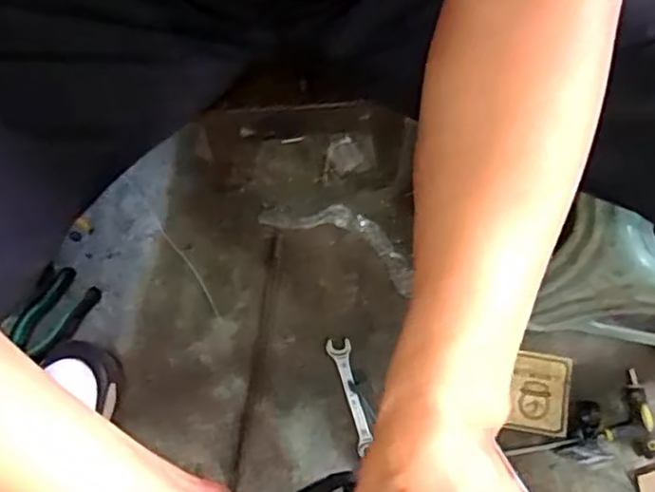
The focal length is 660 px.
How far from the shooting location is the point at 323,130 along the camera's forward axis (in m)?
0.68

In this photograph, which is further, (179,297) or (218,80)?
(179,297)

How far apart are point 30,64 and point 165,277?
470mm

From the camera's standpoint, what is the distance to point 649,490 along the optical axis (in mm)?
765

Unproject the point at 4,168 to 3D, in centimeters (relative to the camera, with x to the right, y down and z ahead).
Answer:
(-18.4, -4.4, 37.7)

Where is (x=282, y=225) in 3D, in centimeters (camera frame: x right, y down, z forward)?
(-5.5, -2.5, 81.7)

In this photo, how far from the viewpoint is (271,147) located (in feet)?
2.77

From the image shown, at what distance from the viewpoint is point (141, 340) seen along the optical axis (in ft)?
2.68

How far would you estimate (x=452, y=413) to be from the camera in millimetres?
287

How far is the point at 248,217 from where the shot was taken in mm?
831

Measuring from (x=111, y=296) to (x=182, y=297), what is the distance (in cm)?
8.6

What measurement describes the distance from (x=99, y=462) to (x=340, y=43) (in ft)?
1.13

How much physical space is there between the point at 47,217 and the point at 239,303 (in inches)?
16.59

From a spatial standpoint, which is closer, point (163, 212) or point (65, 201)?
point (65, 201)

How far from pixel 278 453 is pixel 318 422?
60 millimetres

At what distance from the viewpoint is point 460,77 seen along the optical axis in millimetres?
331

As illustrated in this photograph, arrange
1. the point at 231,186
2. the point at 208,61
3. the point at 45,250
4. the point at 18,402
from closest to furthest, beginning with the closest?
the point at 18,402
the point at 45,250
the point at 208,61
the point at 231,186

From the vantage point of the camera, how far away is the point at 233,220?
0.83m

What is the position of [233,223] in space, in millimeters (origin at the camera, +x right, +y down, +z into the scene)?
(-117, -28, 830)

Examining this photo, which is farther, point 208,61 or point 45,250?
point 208,61

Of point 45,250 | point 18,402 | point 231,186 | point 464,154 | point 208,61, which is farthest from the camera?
point 231,186

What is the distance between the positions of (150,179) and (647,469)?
69.3 cm

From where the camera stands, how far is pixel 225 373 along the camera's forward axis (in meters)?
0.81
